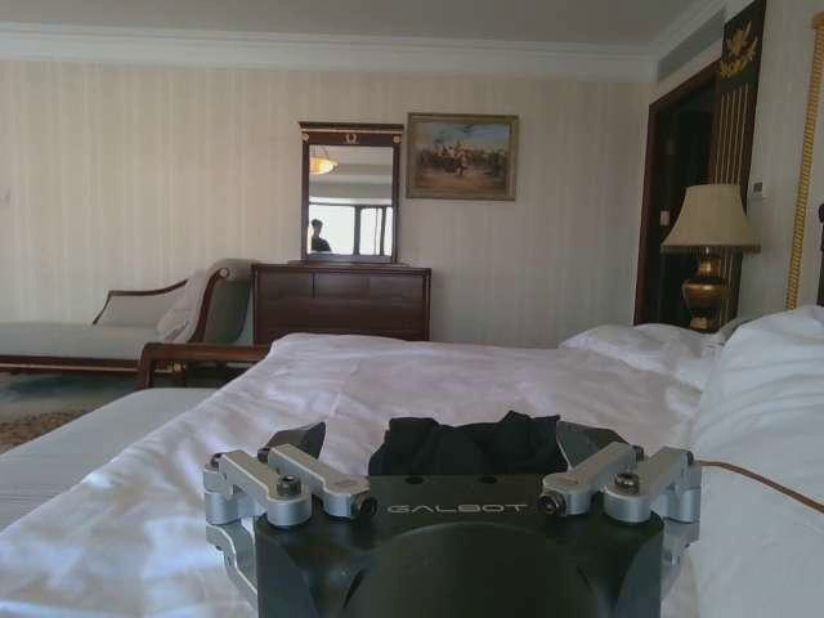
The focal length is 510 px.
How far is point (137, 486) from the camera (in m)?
0.60
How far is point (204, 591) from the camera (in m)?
0.41
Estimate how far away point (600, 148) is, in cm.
362.0
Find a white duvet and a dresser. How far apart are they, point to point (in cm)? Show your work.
White duvet: pixel (116, 547), depth ≈ 47.0 cm
Dresser: pixel (336, 299), depth ≈ 322.2 cm
Offset in the image plane ≈ 38.7 cm
Depth offset = 322.2 − 47.0 = 275.2 cm
Straight-line distance = √(offset in the image plane² + depth offset²) = √(38.7² + 275.2²) = 277.9 cm
